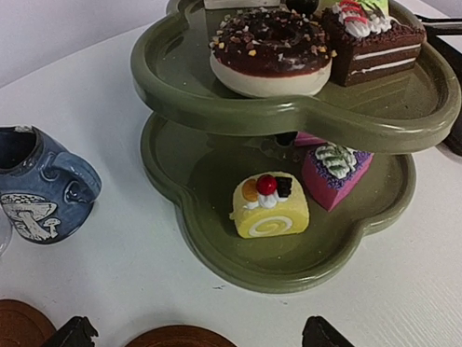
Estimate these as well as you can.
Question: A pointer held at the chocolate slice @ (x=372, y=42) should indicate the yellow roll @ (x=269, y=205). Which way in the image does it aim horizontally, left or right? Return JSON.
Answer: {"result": "left"}

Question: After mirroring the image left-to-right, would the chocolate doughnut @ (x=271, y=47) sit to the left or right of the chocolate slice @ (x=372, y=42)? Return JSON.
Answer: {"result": "right"}

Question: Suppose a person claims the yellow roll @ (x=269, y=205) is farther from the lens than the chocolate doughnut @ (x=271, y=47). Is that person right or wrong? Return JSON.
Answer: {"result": "right"}

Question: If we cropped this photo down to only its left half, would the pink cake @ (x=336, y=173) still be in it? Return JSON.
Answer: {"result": "no"}

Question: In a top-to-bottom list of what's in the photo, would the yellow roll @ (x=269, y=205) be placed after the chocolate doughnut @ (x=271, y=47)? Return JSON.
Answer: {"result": "yes"}

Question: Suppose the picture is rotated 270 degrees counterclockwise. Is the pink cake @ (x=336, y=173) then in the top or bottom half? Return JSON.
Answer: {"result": "bottom"}

